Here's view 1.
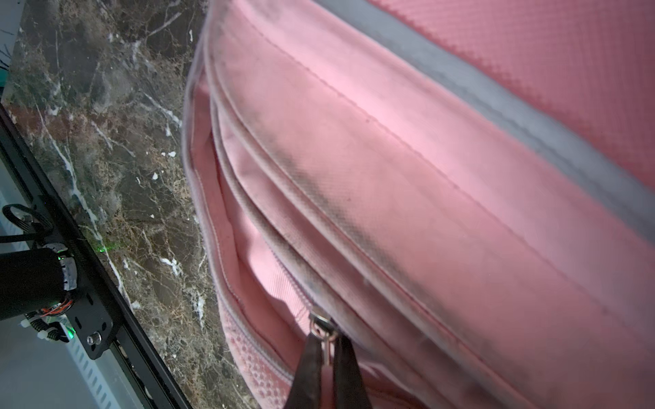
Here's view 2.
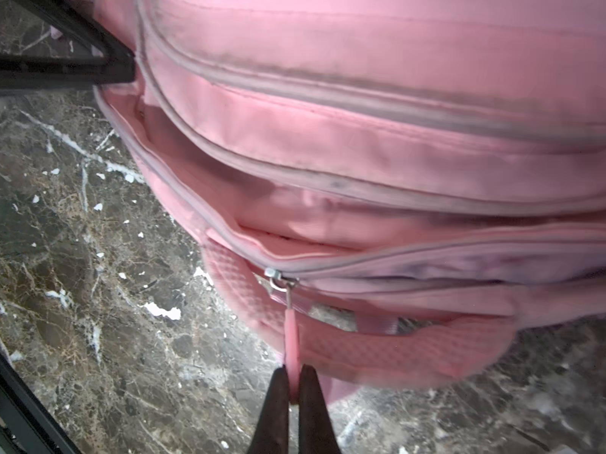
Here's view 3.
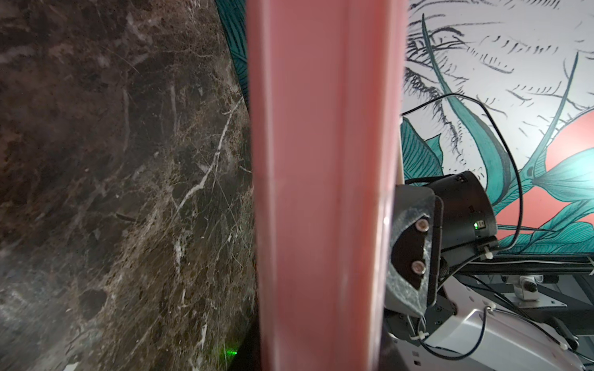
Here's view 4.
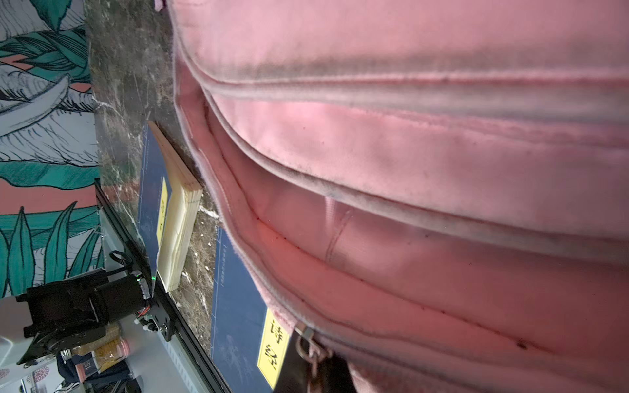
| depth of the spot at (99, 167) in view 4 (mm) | 488 |
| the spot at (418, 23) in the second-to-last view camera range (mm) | 367 |
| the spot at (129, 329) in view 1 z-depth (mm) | 250 |
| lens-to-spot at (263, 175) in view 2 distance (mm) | 110 |
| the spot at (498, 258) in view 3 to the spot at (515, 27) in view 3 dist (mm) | 543 |
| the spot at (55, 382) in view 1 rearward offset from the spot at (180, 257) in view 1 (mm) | 91 |
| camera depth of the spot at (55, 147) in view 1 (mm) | 284 |
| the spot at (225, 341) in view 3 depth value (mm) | 327 |
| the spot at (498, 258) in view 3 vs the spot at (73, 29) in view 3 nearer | spot at (73, 29) in view 3 |
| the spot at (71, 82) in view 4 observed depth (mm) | 434 |
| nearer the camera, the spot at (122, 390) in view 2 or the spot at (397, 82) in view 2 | spot at (397, 82) in view 2 |
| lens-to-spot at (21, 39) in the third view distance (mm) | 136 |
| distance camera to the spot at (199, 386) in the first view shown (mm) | 216 |
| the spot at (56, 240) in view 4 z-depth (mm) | 539 |
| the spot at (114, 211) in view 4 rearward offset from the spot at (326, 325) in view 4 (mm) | 393 |
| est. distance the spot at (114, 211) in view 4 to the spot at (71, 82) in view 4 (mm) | 247 |
